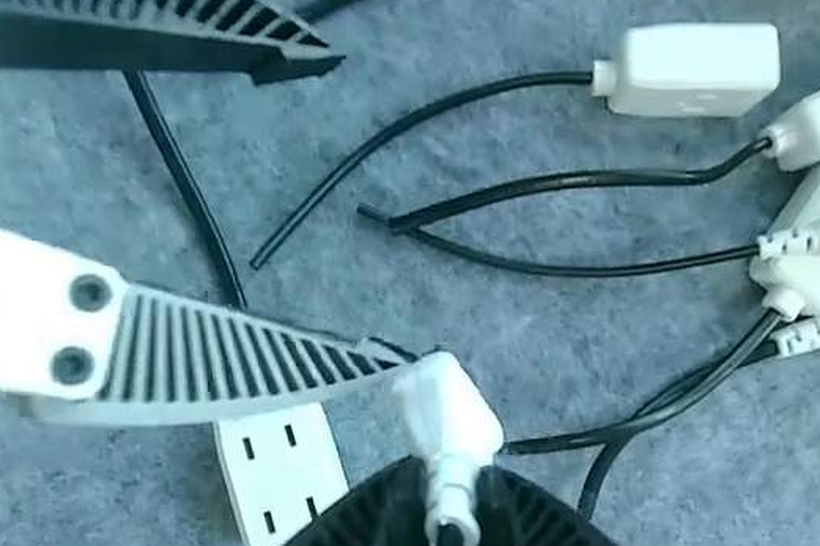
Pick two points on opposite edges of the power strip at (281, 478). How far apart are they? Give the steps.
Real size: about 3.0 cm
Endpoints: (229, 494), (339, 461)
Size in pixels = sqrt((339 - 229)^2 + (494 - 461)^2) = 115 px
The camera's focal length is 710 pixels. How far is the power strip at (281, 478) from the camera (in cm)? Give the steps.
Distance from the camera = focal length * real size / size in pixels = 710 * 3.0 / 115 = 18.5 cm
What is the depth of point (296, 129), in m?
0.221
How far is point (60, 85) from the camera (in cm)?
21.1
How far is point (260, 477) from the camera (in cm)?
19.7
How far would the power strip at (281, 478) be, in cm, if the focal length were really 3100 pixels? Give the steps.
Distance from the camera = focal length * real size / size in pixels = 3100 * 3.0 / 115 = 80.9 cm
